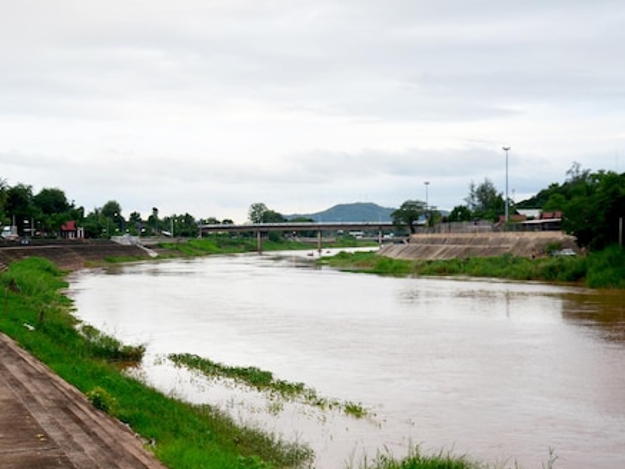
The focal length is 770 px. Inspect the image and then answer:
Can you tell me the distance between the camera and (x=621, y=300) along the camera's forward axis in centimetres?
4800

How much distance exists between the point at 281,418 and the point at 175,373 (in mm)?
6241

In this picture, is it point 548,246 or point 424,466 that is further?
point 548,246

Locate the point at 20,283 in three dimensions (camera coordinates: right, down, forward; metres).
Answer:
(-17.03, 2.89, 43.75)

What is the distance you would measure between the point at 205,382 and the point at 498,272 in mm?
55897

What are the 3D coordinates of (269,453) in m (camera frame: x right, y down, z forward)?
(-0.76, 3.87, 13.54)

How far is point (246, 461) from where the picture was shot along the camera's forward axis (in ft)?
37.8

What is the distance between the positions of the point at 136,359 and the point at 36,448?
51.5 ft

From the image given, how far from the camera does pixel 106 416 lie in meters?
12.1

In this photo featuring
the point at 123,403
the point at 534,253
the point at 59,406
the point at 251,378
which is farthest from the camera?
the point at 534,253

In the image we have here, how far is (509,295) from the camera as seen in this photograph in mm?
52571

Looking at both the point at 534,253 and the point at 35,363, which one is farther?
the point at 534,253

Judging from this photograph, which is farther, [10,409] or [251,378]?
[251,378]

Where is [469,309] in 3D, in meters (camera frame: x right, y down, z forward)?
(8.61, 4.12, 42.86)

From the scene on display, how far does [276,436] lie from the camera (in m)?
15.4

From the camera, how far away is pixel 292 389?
20194mm

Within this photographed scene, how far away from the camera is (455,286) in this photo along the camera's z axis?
61776 millimetres

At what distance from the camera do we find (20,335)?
21631mm

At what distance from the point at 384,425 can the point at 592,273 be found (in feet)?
158

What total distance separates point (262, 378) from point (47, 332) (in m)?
8.71

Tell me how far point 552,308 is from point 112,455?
124 ft

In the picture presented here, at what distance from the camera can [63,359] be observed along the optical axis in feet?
63.1

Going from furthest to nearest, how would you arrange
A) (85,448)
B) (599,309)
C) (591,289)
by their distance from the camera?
1. (591,289)
2. (599,309)
3. (85,448)
